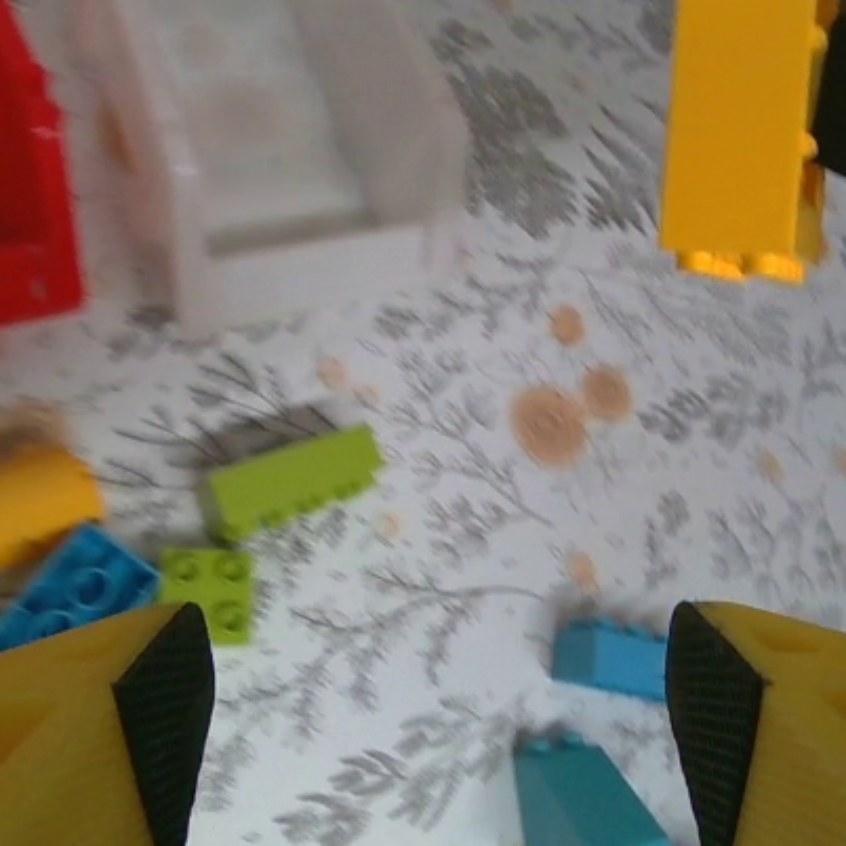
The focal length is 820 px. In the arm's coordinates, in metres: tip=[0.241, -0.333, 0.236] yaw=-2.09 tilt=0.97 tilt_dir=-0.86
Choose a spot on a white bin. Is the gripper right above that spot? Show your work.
White bin: at (293, 125)
Spot straight below the gripper: (151, 699)
Offset right in the image ~ 0.031 m
Offset up in the image ~ 0.247 m
Image right, in the arm's axes = (cos(yaw), sin(yaw)) = (cos(-2.09), sin(-2.09)) = (-0.496, -0.868)
Image up, in the arm's axes = (-sin(yaw), cos(yaw)) = (0.868, -0.496)
Move = offset right * image right + offset up * image up = 0.031 * (-0.496, -0.868) + 0.247 * (0.868, -0.496) = (0.199, -0.149) m
New position = tip + move = (0.241, -0.333) + (0.199, -0.149) = (0.440, -0.482) m
Length of the move = sqrt(0.199**2 + (-0.149)**2) = 0.249 m
Lined up (within 0.02 m)? 0.249 >= 0.02, so no
